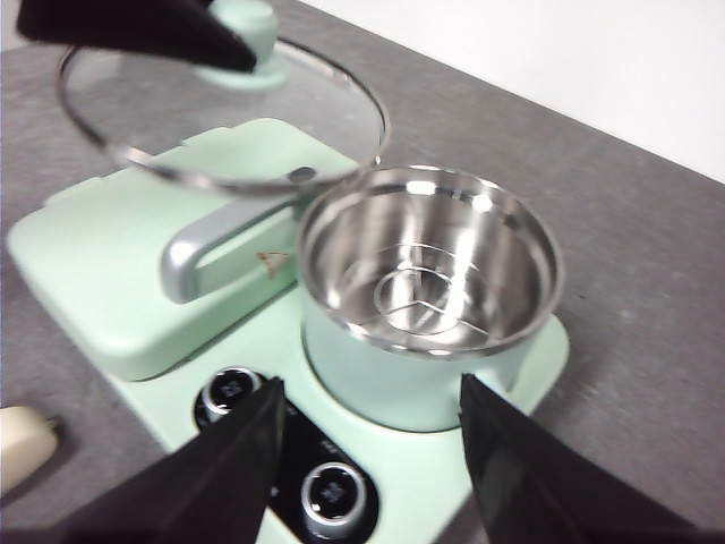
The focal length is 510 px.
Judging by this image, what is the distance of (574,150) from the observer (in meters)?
0.64

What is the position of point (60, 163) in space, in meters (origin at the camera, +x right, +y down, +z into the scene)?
(-0.335, -0.115, 0.553)

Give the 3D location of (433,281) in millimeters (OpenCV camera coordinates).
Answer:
(42, 8, 349)

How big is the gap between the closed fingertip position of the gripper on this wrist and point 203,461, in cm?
4.9

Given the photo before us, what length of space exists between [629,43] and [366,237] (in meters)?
0.47

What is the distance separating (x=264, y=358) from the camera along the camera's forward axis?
1.118 feet

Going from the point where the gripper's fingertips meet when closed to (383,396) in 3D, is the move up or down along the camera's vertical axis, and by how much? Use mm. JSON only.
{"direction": "down", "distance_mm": 41}

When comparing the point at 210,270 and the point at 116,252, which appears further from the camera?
the point at 116,252

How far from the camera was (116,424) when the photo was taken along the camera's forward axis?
1.178 ft

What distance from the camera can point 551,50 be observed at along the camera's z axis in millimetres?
668

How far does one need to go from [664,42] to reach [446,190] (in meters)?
0.42

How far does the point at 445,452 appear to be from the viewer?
1.003 feet

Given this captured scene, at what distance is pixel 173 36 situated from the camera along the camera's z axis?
0.711ft

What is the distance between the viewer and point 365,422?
0.31 metres

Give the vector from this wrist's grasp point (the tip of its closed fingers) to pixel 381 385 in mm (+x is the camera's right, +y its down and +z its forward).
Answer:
(4, 34, 157)

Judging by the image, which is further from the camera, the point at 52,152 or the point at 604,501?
the point at 52,152

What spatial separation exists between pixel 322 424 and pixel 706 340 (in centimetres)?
34.9

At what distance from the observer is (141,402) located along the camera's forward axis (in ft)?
1.03

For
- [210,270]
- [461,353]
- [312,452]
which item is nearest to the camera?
[461,353]

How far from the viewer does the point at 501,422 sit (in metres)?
0.10

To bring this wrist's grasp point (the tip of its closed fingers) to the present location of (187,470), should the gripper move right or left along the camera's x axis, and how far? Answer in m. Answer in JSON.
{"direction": "left", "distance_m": 0.030}

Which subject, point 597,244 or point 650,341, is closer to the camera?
point 650,341

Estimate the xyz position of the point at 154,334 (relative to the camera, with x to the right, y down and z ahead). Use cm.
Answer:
(-13.2, 3.9, 31.2)

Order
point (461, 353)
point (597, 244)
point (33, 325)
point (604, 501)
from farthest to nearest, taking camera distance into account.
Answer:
1. point (597, 244)
2. point (33, 325)
3. point (461, 353)
4. point (604, 501)

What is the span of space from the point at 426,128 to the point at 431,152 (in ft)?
0.17

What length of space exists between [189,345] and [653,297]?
1.334 ft

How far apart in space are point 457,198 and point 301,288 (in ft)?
0.42
